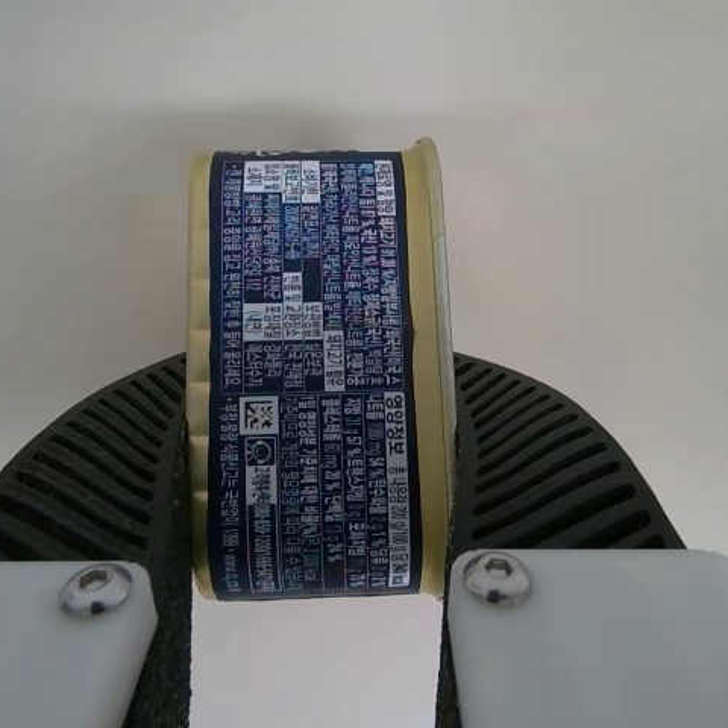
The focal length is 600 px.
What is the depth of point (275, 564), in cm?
9.8
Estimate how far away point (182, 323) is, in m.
0.171
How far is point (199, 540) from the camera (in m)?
0.097
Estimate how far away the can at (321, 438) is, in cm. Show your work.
Physical size ≈ 7.8 cm
Edge pixels: (315, 151), (325, 595)
Size in pixels = √((325 - 315)² + (595 - 151)²) = 444 px
Depth = focal length · physical size / size in pixels = 600 · 7.8 / 444 = 10.5 cm
